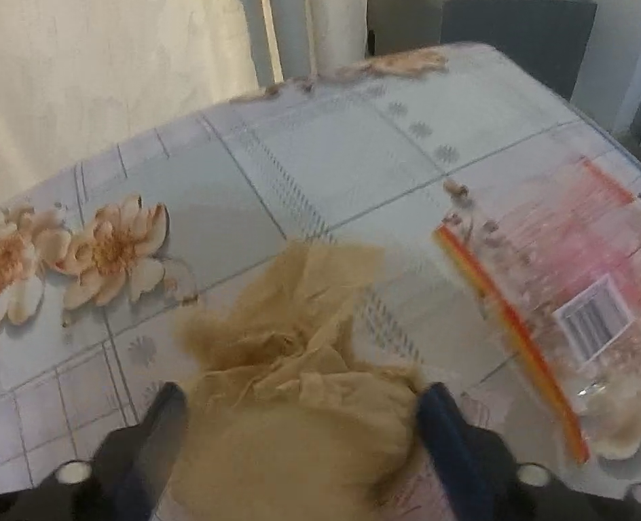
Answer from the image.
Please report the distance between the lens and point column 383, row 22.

Point column 383, row 22 sits about 0.828 metres away.

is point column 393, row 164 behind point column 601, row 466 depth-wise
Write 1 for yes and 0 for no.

1

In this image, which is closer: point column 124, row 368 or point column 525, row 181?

It's point column 124, row 368.

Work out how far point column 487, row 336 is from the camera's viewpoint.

About 0.169 metres.

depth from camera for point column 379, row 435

It's 0.100 metres away.

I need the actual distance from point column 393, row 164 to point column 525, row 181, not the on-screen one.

That's roughly 0.080 metres.

